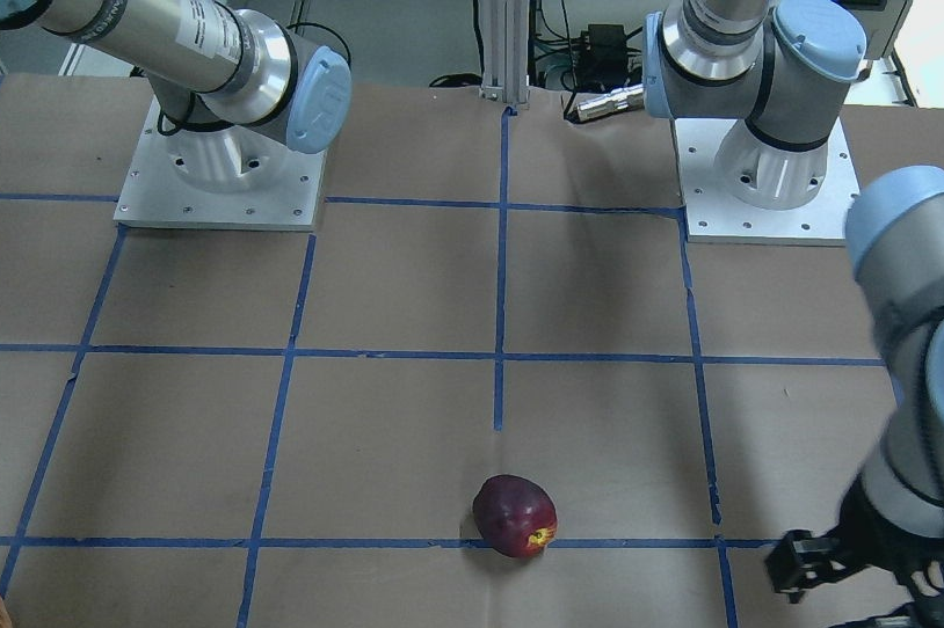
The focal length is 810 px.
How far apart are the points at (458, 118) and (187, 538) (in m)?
0.69
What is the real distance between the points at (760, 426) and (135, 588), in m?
0.69
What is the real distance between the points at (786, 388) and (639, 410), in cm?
18.2
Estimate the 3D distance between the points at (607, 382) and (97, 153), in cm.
77.2
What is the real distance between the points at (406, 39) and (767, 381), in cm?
182.2
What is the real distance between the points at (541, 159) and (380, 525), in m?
0.58
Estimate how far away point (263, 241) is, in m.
1.04
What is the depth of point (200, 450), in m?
0.89
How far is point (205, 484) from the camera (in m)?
0.87
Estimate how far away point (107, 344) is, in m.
0.95
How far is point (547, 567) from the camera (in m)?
0.84
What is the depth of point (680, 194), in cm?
111.1
